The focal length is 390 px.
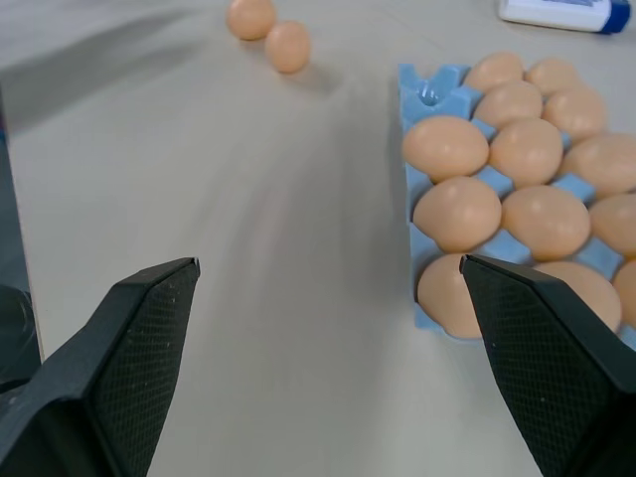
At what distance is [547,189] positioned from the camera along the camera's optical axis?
0.21 m

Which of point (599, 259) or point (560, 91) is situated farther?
point (560, 91)

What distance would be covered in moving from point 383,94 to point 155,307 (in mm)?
314

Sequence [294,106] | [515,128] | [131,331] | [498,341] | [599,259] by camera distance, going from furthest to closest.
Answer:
[294,106] → [515,128] → [599,259] → [498,341] → [131,331]

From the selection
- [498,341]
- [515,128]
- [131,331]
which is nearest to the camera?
[131,331]

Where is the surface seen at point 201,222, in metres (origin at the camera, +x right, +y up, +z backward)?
(-0.070, 0.009, -0.248)

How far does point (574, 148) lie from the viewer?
24.6 centimetres

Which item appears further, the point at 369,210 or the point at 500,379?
the point at 369,210

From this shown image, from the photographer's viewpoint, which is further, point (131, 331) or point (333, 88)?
point (333, 88)

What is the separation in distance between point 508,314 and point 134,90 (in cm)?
34.9

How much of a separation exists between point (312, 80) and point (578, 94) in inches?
8.15

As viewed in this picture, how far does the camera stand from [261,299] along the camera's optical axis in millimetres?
215

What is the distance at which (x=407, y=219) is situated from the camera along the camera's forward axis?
0.23 metres

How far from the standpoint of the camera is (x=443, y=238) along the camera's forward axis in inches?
8.24

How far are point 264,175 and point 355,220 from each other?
0.239 ft

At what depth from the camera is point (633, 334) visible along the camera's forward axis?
17.6 cm

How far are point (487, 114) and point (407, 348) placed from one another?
170 millimetres

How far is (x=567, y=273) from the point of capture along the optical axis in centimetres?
18.6

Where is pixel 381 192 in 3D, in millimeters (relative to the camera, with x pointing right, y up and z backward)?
(47, 30, -269)

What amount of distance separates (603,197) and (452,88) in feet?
0.45

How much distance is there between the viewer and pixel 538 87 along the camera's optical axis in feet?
0.94

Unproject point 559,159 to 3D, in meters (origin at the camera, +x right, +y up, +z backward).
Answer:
(0.149, 0.046, -0.233)

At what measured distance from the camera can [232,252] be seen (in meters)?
0.23
